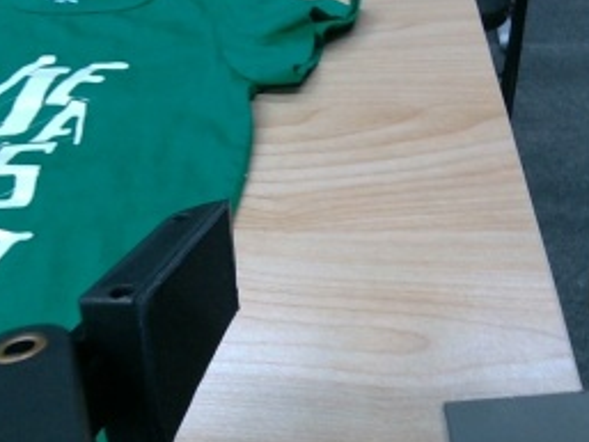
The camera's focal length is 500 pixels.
Find the real distance, not the image one, between the surface at x=354, y=168 and the surface at x=134, y=14. Report lengths in metres. Return JSON.
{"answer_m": 0.238}
Would the surface at x=354, y=314 be farther from the viewpoint than the surface at x=354, y=168? Return JSON.
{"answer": false}
How far does the surface at x=134, y=14 lie from the point of view of this shot, in metres? Return JSON.
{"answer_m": 0.366}
